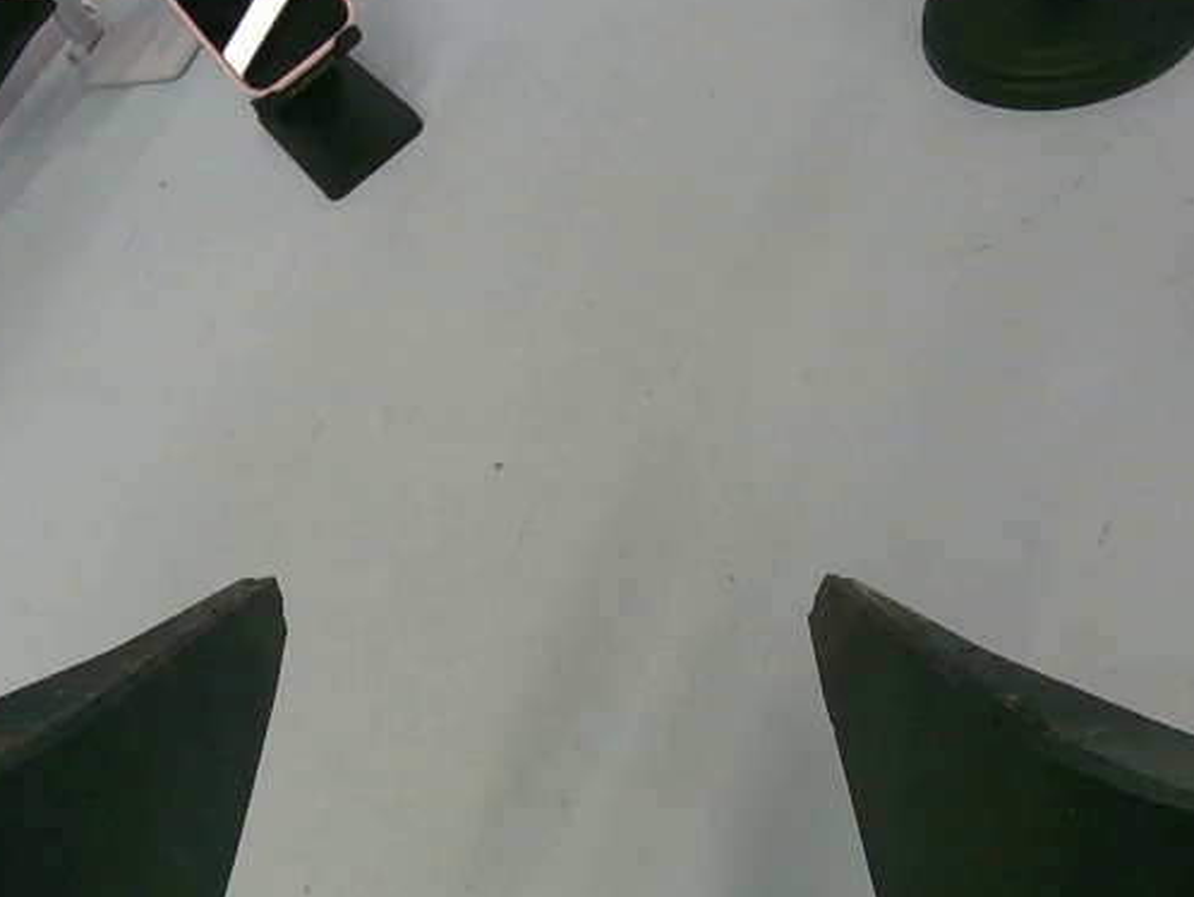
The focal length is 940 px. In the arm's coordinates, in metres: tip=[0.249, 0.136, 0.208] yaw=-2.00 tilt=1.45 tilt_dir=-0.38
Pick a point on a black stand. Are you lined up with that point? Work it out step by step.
Black stand: pixel (1060, 13)
Going straight down, the gripper lands at: (763, 831)
Offset right in the image ≈ 0.164 m
Offset up in the image ≈ 0.304 m
Image right, in the arm's axes = (cos(yaw), sin(yaw)) = (cos(-2.00), sin(-2.00)) = (-0.416, -0.909)
Image up, in the arm's axes = (-sin(yaw), cos(yaw)) = (0.909, -0.416)
Move = offset right * image right + offset up * image up = 0.164 * (-0.416, -0.909) + 0.304 * (0.909, -0.416) = (0.208, -0.276) m
New position = tip + move = (0.249, 0.136) + (0.208, -0.276) = (0.457, -0.140) m
Length of the move = sqrt(0.208^2 + (-0.276)^2) = 0.346 m
Lined up (within 0.02 m)? 0.346 >= 0.02, so no
